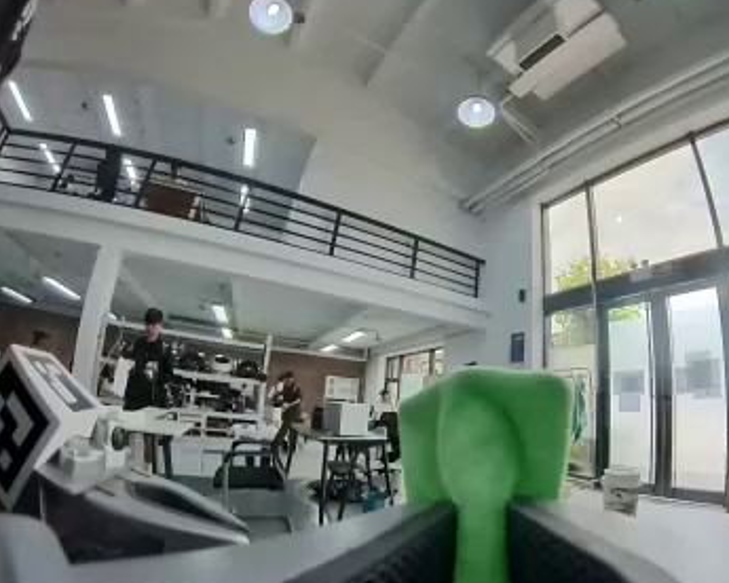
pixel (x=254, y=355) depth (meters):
4.15
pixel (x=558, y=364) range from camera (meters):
3.74
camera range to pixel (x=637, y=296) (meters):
2.89
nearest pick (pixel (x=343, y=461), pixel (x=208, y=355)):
pixel (x=343, y=461)
